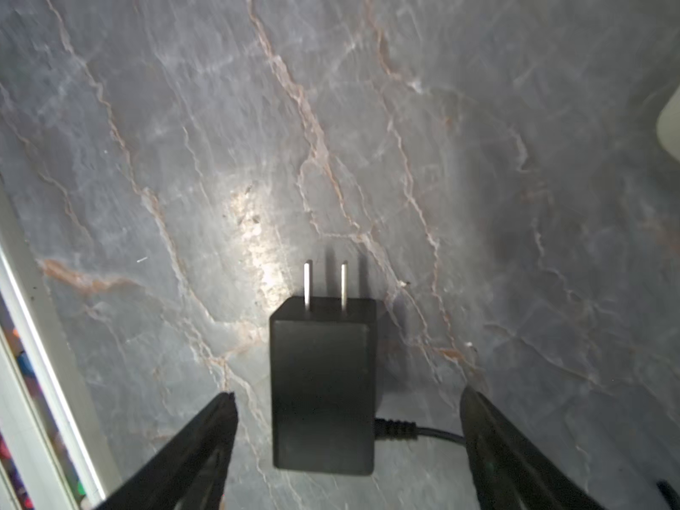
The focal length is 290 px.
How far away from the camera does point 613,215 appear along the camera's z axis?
0.099 meters

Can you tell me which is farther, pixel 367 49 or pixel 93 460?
pixel 93 460

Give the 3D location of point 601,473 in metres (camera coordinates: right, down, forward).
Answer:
(0.103, 0.081, 0.113)

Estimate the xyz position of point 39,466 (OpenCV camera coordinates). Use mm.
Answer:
(-143, 94, 143)

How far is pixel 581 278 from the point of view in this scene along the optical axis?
104 millimetres

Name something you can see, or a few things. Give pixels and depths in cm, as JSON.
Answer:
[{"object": "boxy matte-black plug", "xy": [322, 383], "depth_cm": 9.5}]

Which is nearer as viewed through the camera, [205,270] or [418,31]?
[418,31]

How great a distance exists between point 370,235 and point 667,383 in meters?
0.123

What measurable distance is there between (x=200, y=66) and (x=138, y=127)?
3.4cm

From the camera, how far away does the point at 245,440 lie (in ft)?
0.420

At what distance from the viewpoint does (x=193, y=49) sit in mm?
108

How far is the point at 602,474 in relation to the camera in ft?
0.370

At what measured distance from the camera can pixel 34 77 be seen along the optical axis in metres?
0.116

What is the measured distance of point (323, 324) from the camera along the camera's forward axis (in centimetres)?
9.2

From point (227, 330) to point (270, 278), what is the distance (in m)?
0.029

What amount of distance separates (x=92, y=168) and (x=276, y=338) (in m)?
0.103

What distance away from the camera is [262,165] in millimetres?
111
